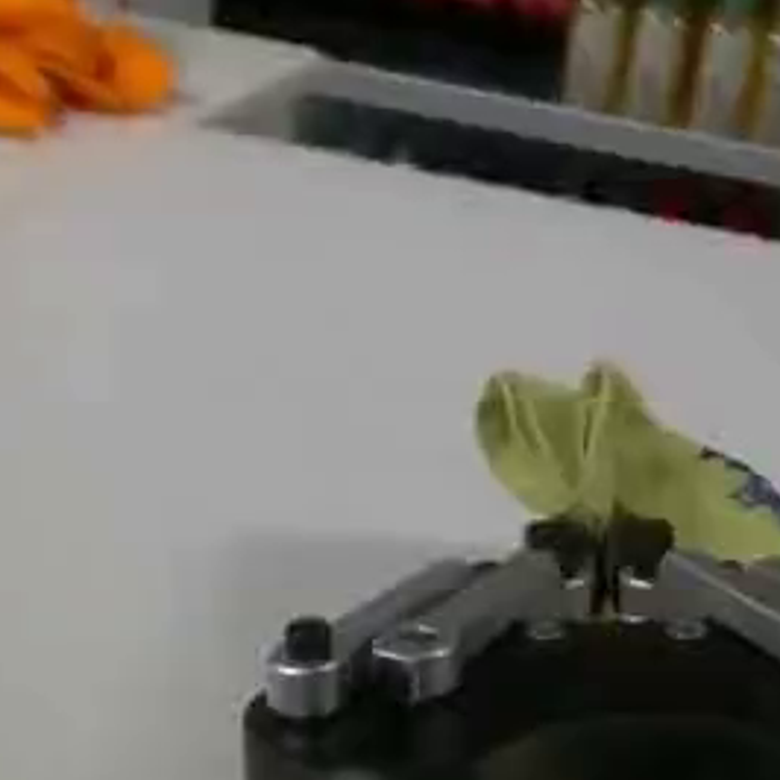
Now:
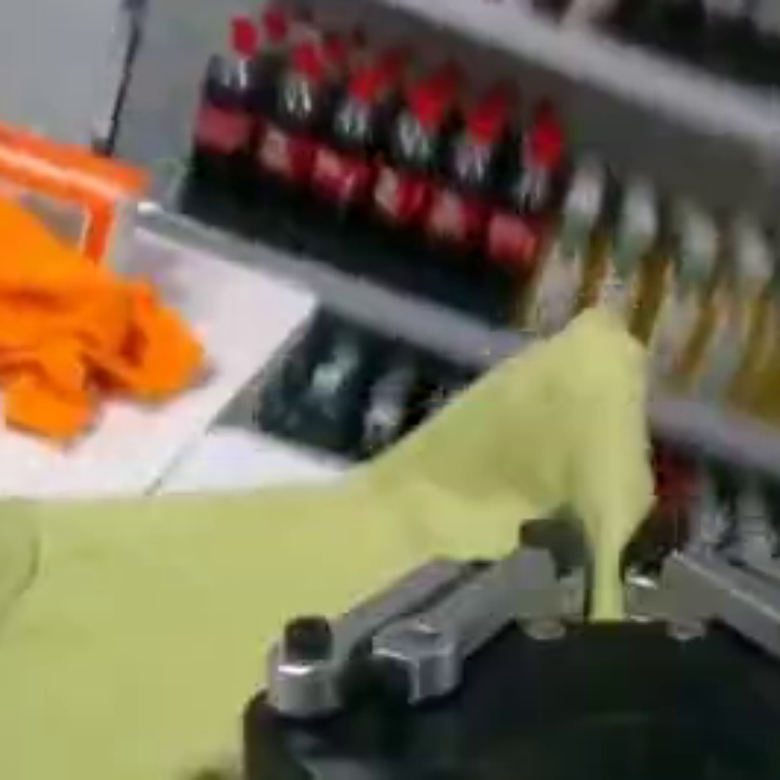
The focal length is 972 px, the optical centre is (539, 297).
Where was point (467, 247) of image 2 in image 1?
[494, 15]
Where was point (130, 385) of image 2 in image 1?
[100, 99]
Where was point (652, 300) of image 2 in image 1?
[700, 42]
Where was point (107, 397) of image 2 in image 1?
[78, 111]
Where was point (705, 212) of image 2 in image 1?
out of view
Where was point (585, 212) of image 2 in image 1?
out of view
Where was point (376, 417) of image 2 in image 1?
hidden
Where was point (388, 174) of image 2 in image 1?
out of view
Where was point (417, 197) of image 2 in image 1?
out of view
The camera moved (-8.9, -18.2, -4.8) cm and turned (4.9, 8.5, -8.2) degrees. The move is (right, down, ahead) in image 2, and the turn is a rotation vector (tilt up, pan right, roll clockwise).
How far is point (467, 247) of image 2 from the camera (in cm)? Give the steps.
In image 1: (494, 15)
Lens distortion: small
With the camera's turn undone = (494, 15) rotated by (-4.9, -8.5, 8.2) degrees = (385, 86)
Shift in y = 86 - 247 = -161 px
Pixels from centre = 86 - 297 = -211 px
Depth = (focal length * move down - pixels from centre * move ahead) / shift = (972 * (-18.2) - (-211) * (-4.8)) / (-161) = (-17690.4 - 1012.8) / (-161) = -18703.2 / (-161) = 116.2 cm
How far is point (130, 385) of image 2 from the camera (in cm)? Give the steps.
In image 1: (100, 99)
Lens distortion: small
With the camera's turn undone = (100, 99) rotated by (-4.9, -8.5, 8.2) degrees = (-47, 97)
Shift in y = 97 - 385 = -288 px
Pixels from centre = 97 - 297 = -200 px
Depth = (focal length * move down - pixels from centre * move ahead) / shift = (972 * (-18.2) - (-200) * (-4.8)) / (-288) = (-17690.4 - 960) / (-288) = -18650.4 / (-288) = 64.8 cm
